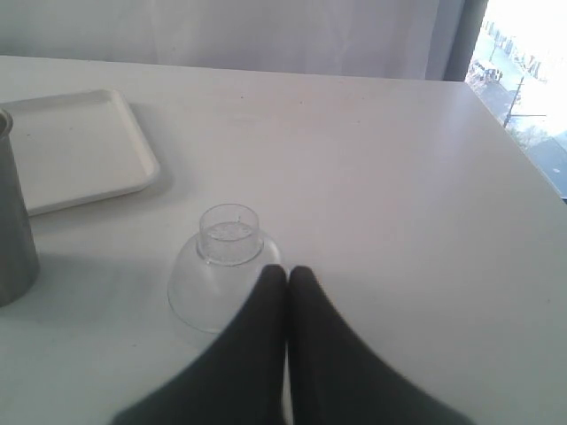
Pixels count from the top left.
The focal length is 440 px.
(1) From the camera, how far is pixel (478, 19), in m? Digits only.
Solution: 0.747
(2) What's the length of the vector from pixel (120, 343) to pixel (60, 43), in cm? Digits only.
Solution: 61.9
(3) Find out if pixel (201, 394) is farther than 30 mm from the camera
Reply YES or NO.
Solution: YES
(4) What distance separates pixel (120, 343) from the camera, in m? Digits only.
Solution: 0.294
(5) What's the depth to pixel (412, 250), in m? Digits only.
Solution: 0.380
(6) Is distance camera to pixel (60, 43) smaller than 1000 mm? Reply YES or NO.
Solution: YES
